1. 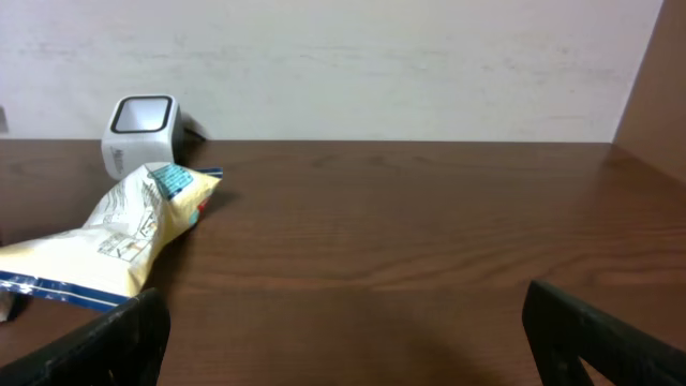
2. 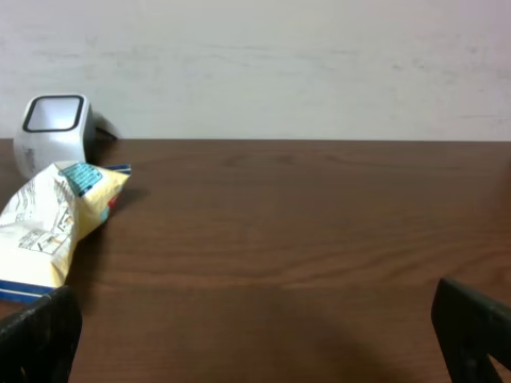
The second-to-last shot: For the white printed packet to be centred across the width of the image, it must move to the right.
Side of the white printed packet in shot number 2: left.
